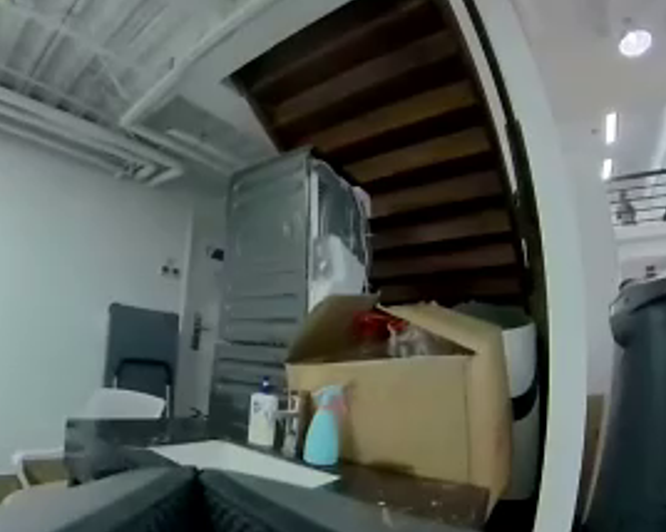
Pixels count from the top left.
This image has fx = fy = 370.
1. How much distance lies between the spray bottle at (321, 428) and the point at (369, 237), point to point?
About 1.18m
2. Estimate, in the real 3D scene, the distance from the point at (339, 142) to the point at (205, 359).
About 2.23m
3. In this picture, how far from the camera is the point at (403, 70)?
About 1.91m
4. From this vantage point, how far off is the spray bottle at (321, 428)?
About 0.91m
